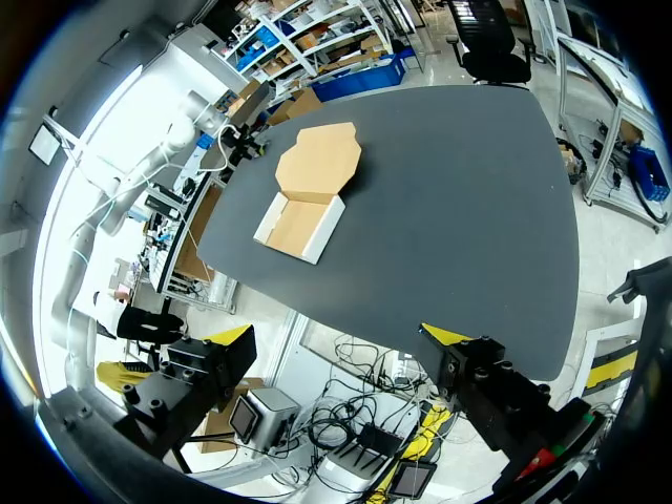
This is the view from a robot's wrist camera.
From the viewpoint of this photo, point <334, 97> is 2.292 m away.
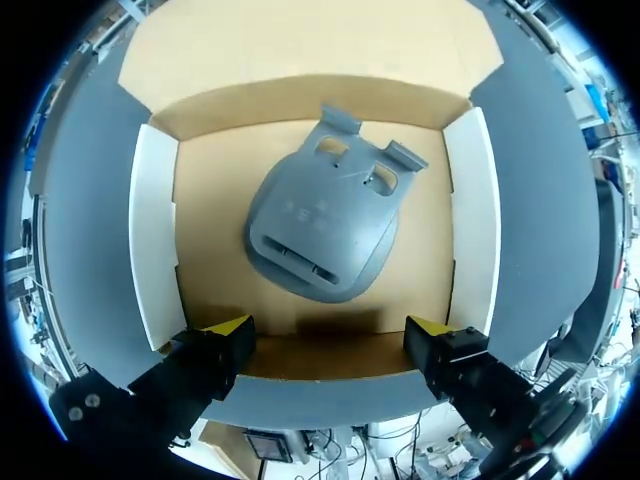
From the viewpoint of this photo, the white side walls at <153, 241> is 0.097 m away.
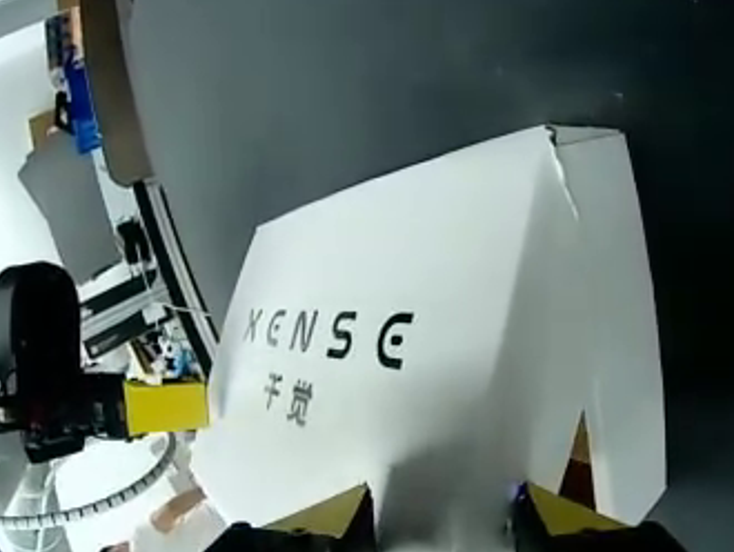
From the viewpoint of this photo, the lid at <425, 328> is 0.125 m away.
